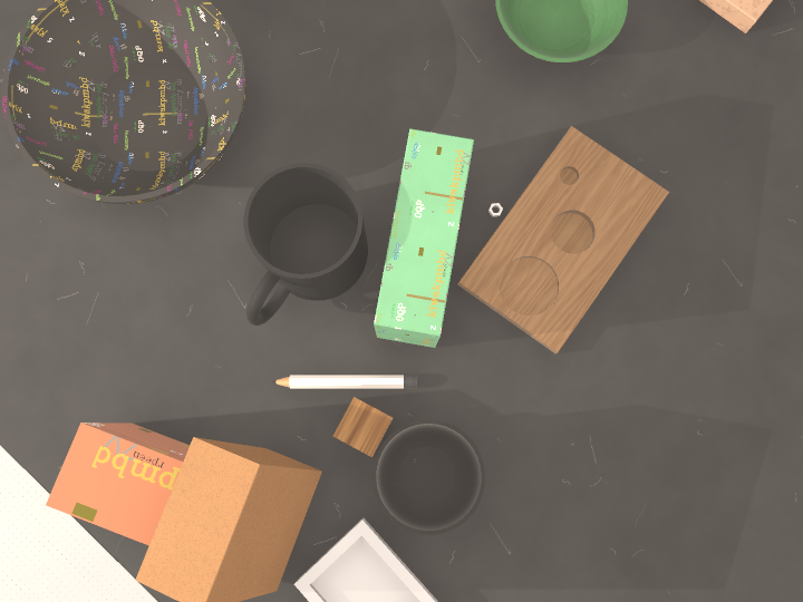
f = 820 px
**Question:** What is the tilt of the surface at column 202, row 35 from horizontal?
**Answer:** 57 degrees.

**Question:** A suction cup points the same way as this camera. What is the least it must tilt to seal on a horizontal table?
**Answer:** 9 degrees.

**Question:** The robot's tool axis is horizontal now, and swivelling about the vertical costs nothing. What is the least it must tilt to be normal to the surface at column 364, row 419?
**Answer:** 90 degrees.

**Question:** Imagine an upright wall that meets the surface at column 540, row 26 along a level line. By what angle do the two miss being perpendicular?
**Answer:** 0 degrees.

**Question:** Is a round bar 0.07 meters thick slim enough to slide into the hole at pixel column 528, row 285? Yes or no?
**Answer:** No.

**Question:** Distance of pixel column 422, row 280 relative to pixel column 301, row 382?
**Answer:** 0.13 meters.

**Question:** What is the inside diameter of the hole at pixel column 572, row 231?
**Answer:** 0.03 meters.

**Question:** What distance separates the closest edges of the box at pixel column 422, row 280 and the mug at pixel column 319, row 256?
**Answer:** 0.02 meters.

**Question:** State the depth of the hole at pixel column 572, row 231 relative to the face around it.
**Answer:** 0.01 meters.

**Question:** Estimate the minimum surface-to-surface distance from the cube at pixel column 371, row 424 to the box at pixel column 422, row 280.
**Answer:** 0.05 meters.

